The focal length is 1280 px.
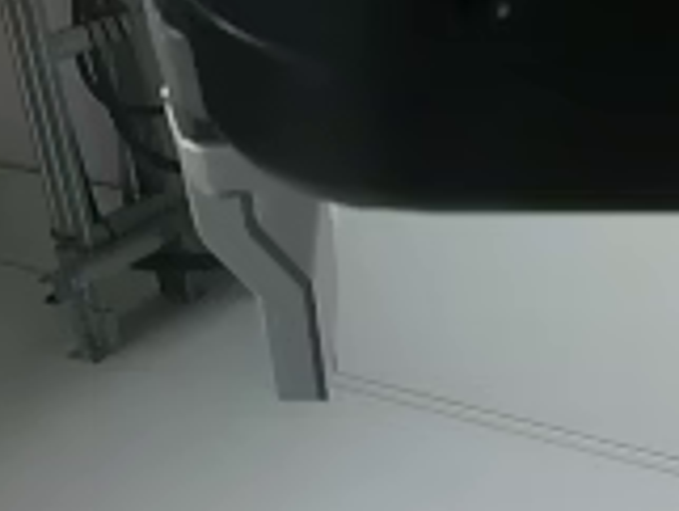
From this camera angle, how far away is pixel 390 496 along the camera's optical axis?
169.3cm

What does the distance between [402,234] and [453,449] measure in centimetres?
30.8

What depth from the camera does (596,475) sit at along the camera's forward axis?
66.23 inches

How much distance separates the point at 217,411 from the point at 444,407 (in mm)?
345

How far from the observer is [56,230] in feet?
7.036

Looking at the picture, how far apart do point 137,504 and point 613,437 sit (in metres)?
0.648

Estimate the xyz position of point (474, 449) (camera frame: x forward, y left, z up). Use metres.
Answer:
(1.764, -0.187, -0.270)

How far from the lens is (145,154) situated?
2.165 metres

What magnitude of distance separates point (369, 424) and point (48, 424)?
0.490 meters

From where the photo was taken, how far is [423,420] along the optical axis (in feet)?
6.054

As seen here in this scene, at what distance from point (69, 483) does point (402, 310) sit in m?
0.522

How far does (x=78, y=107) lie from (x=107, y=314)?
34.0 centimetres

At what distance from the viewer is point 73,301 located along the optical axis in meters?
2.100

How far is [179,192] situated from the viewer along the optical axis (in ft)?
7.227

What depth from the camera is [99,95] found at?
211.9cm

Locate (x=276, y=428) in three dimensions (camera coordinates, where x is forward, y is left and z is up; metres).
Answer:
(1.876, 0.092, -0.253)

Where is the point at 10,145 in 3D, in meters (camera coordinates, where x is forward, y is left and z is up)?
(2.654, 0.653, 0.217)

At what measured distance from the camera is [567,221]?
5.212ft
